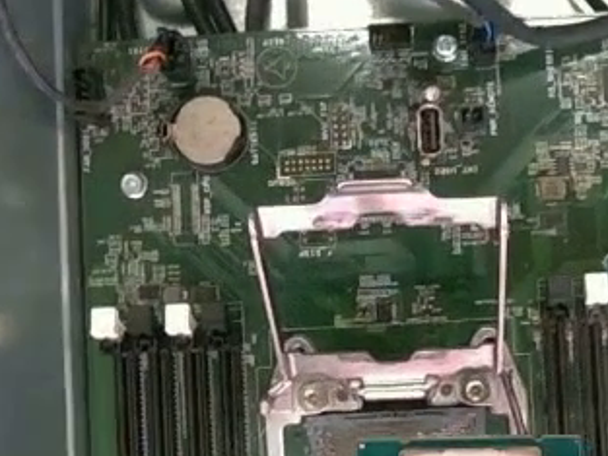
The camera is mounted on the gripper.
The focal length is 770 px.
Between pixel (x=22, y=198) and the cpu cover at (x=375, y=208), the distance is 4 in.
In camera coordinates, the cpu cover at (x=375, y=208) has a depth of 9 in.
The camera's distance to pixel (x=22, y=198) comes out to 8 in.
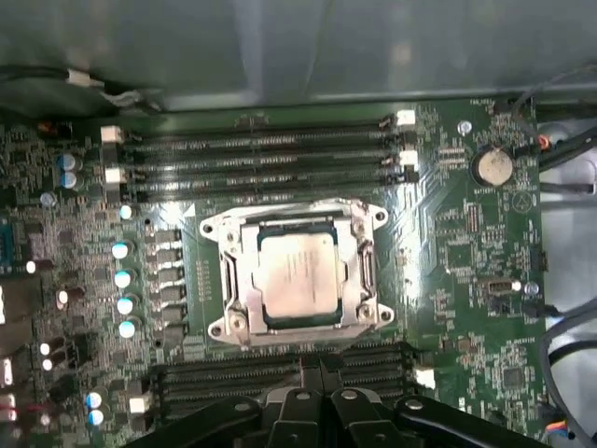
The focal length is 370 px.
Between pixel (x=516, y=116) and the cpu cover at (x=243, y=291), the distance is 7 in.
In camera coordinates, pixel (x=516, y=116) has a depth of 8 in.
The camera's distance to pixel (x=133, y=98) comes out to 7 in.
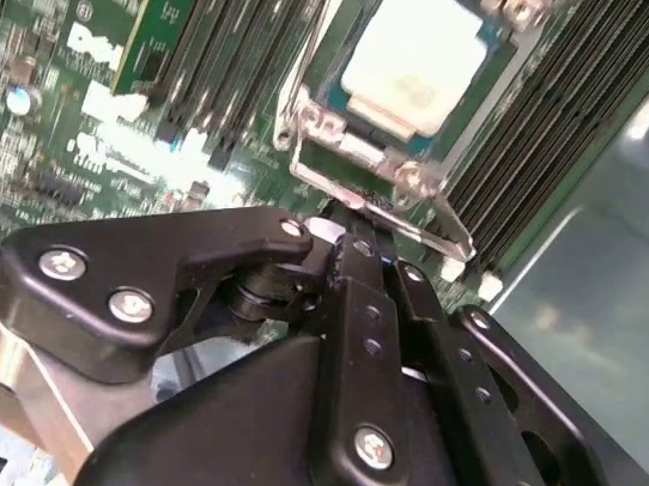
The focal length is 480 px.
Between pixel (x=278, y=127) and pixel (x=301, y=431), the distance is 5 in.
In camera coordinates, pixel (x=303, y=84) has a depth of 7 in.
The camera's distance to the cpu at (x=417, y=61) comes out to 7 in.
